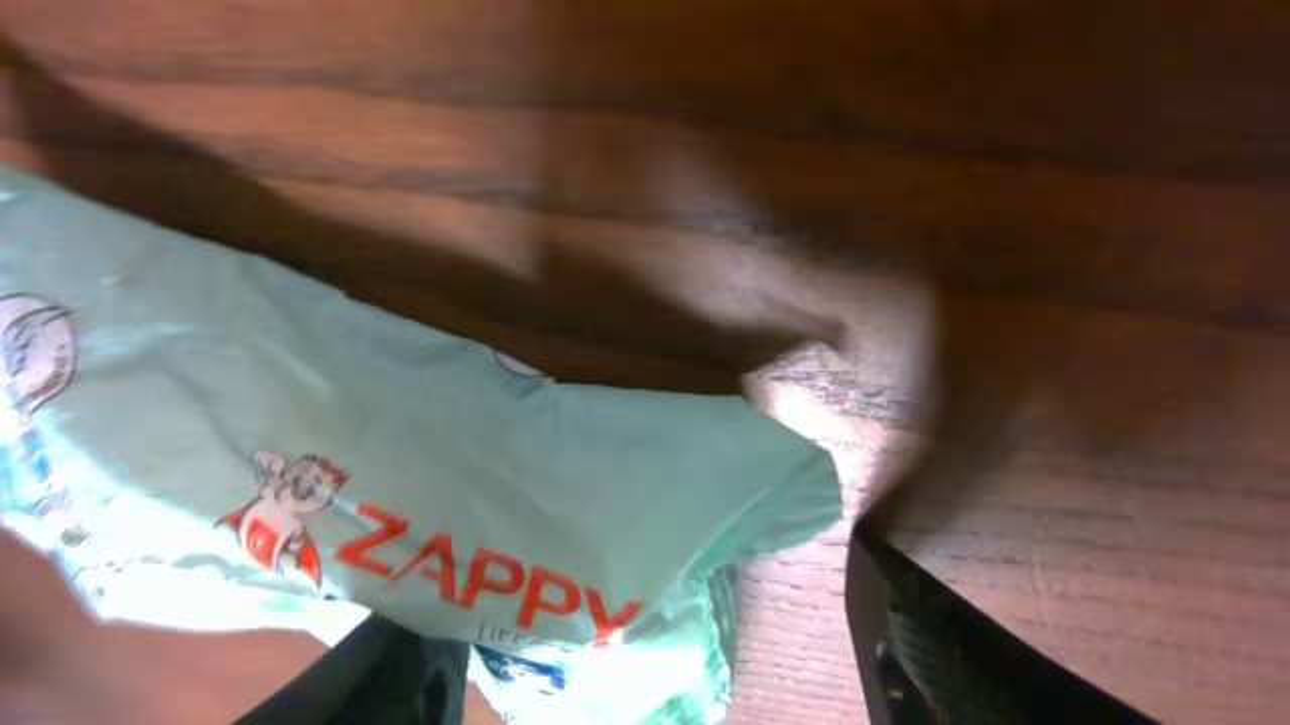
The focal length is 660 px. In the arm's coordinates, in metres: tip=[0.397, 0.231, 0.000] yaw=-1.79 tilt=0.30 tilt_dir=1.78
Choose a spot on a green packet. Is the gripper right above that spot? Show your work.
Green packet: pixel (285, 456)
Spot straight below the gripper: (637, 599)
Error right in the image ≈ -0.040 m
Error up in the image ≈ 0.029 m
Image right, in the arm's axes = (cos(yaw), sin(yaw)) = (cos(-1.79), sin(-1.79)) = (-0.217, -0.976)
Image up, in the arm's axes = (-sin(yaw), cos(yaw)) = (0.976, -0.217)
Move = error right × image right + error up × image up = -0.040 × (-0.217, -0.976) + 0.029 × (0.976, -0.217) = (0.037, 0.033) m
Goal = tip + move = (0.397, 0.231) + (0.037, 0.033) = (0.434, 0.264) m
Distance to move = √(0.037² + 0.033²) = 0.050 m
Lined up (within 0.02 m)? 0.050 ≥ 0.02, so no
